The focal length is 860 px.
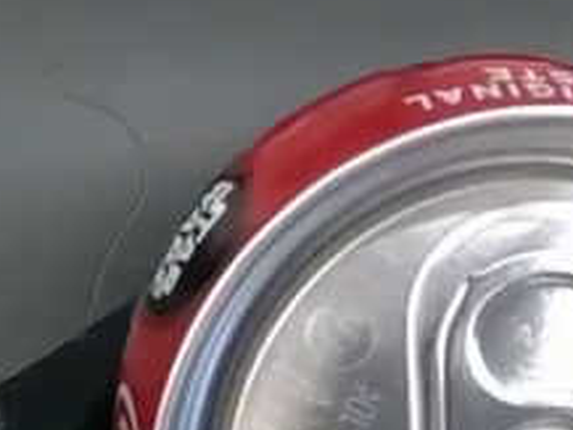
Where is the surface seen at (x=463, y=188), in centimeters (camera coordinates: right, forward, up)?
(1.4, 6.4, 0.2)

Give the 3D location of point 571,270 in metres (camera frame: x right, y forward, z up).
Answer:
(0.021, 0.063, -0.004)

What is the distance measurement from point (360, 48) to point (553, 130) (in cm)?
12.1

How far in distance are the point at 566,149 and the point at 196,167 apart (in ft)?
0.415

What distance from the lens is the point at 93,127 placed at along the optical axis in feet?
0.604

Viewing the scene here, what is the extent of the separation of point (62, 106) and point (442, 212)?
0.136 m

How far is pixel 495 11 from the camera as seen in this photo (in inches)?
7.08

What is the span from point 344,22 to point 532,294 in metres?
0.127

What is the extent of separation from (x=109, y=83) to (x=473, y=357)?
136 millimetres

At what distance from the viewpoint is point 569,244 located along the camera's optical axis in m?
0.063

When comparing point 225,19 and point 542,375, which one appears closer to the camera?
point 542,375

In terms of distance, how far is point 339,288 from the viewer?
0.215 feet

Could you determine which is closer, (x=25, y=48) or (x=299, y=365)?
(x=299, y=365)

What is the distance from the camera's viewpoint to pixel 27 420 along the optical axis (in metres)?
0.071

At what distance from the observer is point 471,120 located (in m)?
0.064

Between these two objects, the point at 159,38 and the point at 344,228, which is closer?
the point at 344,228

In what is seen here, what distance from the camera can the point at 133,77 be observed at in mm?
184

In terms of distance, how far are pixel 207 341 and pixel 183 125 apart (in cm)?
12.2

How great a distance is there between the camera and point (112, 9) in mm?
183

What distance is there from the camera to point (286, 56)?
0.597 ft

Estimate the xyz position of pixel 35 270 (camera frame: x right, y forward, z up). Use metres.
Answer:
(-0.052, 0.185, -0.012)
